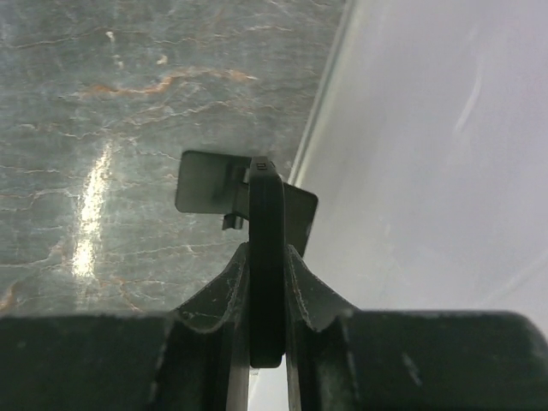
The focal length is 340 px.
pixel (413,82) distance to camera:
13.9 in
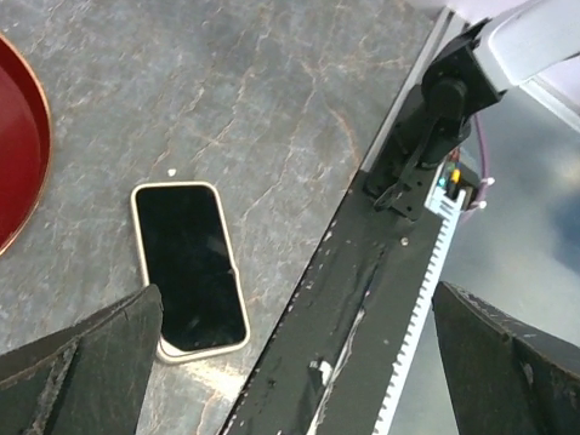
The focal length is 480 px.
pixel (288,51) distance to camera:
22.0 in
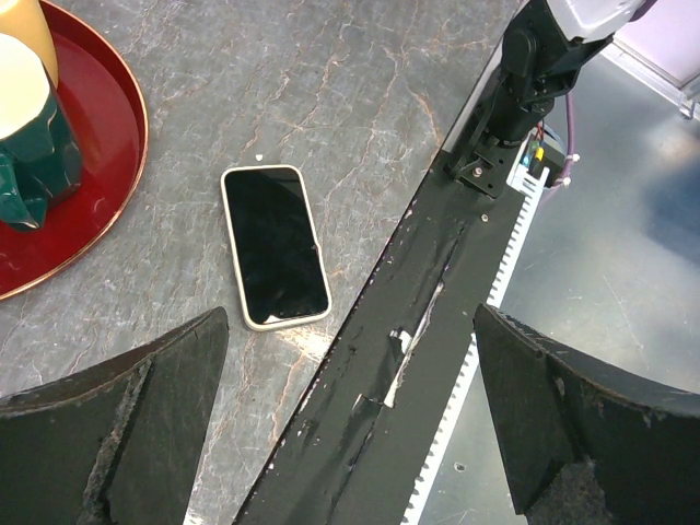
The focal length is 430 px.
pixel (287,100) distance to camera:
17.6 in
